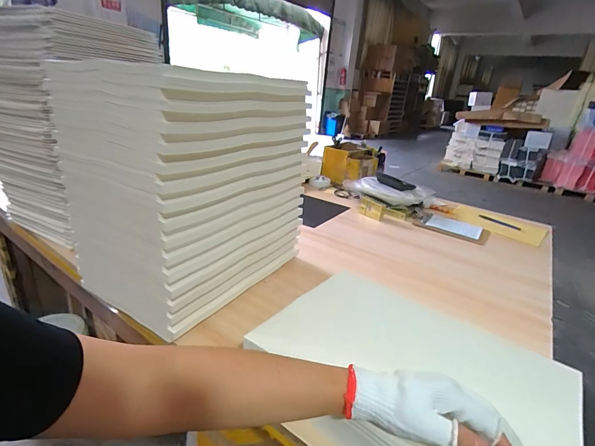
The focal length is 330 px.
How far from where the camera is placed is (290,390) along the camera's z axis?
1.114ft

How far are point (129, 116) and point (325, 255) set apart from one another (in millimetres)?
541

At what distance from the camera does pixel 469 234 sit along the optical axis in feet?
3.306

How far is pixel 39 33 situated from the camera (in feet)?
2.093

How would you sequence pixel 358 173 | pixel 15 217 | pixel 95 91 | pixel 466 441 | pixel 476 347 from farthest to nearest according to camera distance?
pixel 358 173 > pixel 15 217 > pixel 476 347 > pixel 95 91 > pixel 466 441

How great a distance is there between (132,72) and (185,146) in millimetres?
105

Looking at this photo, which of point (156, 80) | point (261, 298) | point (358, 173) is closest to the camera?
point (156, 80)

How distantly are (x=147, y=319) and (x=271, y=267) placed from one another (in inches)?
10.16

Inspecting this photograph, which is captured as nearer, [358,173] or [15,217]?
[15,217]

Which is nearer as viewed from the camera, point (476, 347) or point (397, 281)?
point (476, 347)

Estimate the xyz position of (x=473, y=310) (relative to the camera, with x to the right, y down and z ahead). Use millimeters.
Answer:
(366, 182, 685)

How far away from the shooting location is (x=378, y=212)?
109.0 cm

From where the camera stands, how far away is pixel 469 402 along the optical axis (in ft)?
1.038

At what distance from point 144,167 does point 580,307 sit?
8.551ft

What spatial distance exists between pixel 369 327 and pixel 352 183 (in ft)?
2.426

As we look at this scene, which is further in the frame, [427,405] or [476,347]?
[476,347]

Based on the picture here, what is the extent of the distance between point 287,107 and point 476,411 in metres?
0.538

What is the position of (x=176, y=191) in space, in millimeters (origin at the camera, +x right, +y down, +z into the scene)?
(-166, -43, 455)

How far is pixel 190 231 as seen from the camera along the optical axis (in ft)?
1.624

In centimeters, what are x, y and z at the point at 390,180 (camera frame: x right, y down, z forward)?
(33.7, -15.4, 118.8)

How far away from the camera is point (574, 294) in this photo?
2.157 meters

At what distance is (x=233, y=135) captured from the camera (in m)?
0.512

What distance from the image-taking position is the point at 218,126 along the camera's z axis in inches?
18.81
